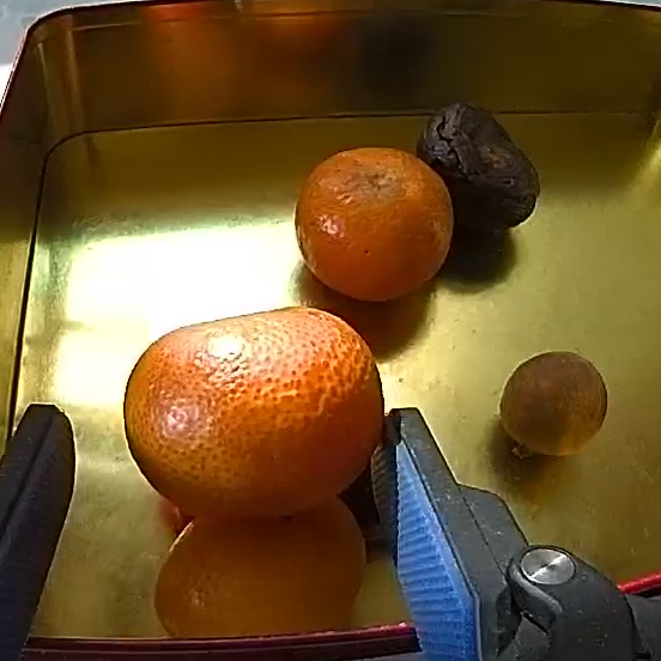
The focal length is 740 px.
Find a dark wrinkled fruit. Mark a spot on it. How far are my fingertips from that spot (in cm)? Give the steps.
Where the fingertips would meet: pixel (220, 422), depth ≈ 13.1 cm
Dark wrinkled fruit: pixel (491, 180), depth ≈ 19.4 cm
Forward = object depth − fingertip depth = 19.4 − 13.1 = 6.3 cm
Right of the fingertips ≈ 7.5 cm
Down from the fingertips ≈ -4.9 cm
Straight-line distance = √(forward² + right² + down²) = √(6.3² + 7.5² + (-4.9)²) = 11.0 cm
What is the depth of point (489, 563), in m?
0.076
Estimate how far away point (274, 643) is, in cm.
9.3
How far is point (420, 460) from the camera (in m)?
0.100
